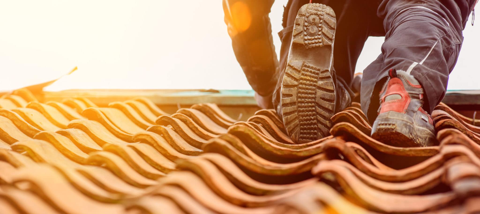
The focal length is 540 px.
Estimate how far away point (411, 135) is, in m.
0.932
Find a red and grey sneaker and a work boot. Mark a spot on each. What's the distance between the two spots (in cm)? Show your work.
Red and grey sneaker: at (403, 114), depth ≈ 95.0 cm
Work boot: at (311, 76), depth ≈ 114.3 cm
Gap in the image plane ≈ 15.7 cm
Depth gap = 114.3 - 95.0 = 19.3 cm
Total distance = √(gap in the image plane² + depth gap²) = √(15.7² + 19.3²) = 24.9 cm
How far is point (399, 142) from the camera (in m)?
0.948
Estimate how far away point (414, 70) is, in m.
0.997
